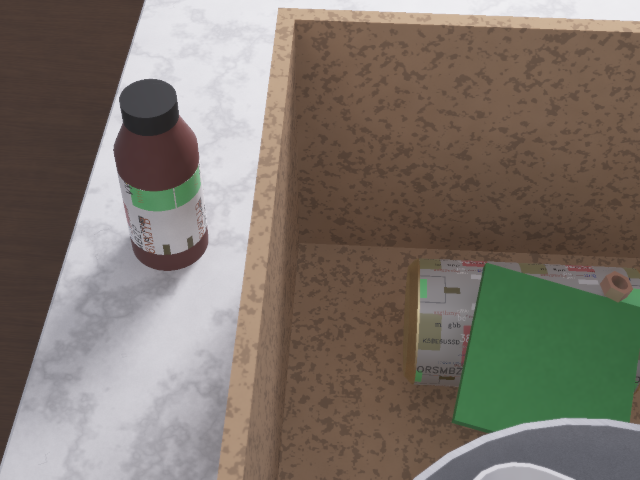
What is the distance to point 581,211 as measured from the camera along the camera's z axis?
62.7 centimetres

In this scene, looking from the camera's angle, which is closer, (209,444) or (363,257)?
(209,444)

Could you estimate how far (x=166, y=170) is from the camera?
1.938 feet

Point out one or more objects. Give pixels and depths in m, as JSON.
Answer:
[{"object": "tile", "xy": [545, 354], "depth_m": 0.528}, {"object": "nut", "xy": [616, 286], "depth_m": 0.551}]

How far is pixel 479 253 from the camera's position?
0.657 m

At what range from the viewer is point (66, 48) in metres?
1.910

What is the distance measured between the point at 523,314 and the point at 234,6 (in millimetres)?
380

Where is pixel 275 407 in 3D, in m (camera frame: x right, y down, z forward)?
(-0.021, 0.079, 0.522)

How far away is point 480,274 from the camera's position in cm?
56.4

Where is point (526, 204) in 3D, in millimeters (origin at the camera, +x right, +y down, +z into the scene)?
(116, -20, 625)

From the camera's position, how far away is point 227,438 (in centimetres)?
38.7

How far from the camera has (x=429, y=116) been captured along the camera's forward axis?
57.8cm

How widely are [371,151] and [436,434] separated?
0.154 metres

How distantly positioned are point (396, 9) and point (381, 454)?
36.7 centimetres

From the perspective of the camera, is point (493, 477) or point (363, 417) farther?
point (363, 417)

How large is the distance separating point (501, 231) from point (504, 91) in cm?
10.8

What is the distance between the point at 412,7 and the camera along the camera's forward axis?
0.811 meters

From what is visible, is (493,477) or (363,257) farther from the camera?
(363,257)
